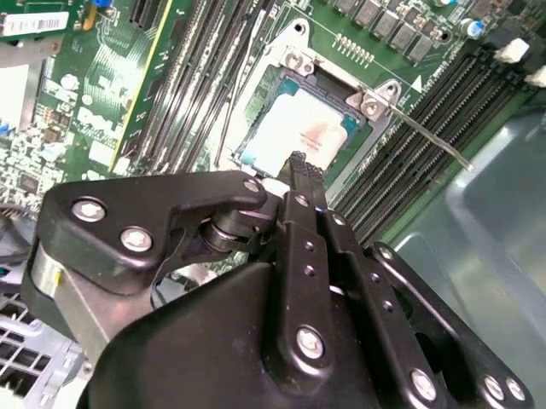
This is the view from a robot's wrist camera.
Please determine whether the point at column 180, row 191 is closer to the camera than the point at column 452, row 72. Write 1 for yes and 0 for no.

1

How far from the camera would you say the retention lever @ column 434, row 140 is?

0.182 metres

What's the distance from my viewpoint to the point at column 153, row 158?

0.194 metres

